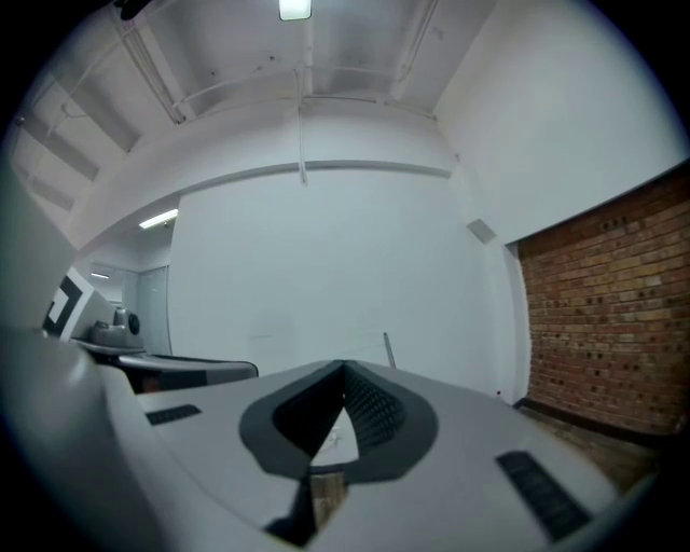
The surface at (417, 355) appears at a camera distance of 85cm.
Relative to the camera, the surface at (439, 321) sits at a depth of 90cm.
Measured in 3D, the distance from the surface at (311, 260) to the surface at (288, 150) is 80cm.
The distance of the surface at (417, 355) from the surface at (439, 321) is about 24cm.
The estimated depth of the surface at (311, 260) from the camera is 88cm.
